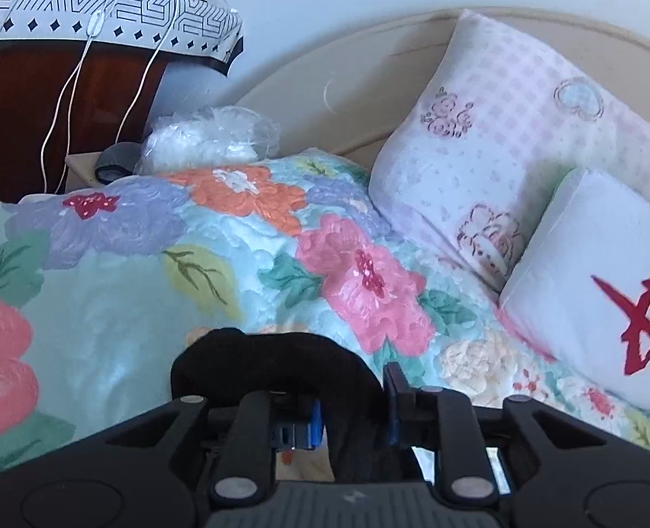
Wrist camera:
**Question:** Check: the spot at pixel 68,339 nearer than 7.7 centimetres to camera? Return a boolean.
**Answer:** False

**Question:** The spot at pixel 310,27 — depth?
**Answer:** Estimated at 74.0 centimetres.

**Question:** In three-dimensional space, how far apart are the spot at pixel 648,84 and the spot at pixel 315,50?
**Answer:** About 59.2 centimetres.

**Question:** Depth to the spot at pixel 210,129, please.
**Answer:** The camera is 51.7 centimetres from the spot at pixel 210,129.

